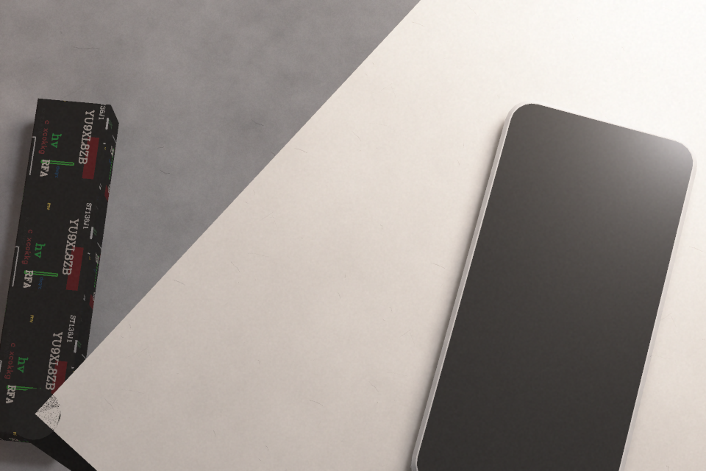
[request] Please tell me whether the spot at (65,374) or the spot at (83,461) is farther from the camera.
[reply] spot at (65,374)
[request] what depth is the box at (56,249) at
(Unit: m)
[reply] 0.948
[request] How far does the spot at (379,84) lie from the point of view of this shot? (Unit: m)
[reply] 0.630
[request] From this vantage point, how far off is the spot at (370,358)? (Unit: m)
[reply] 0.602
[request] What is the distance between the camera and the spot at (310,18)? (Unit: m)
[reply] 1.023
